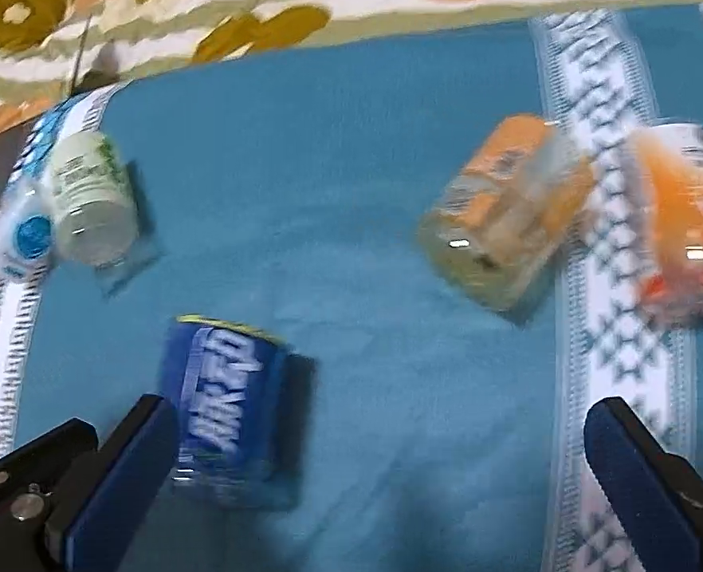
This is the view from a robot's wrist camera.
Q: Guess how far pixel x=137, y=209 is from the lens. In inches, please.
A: 14 inches, roughly.
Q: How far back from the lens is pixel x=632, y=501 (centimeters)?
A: The camera is 8 centimeters from pixel x=632, y=501.
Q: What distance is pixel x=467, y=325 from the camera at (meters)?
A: It's roughly 0.25 meters from the lens.
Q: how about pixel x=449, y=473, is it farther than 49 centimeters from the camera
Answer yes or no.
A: no
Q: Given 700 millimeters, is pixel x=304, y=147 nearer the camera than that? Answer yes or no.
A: yes
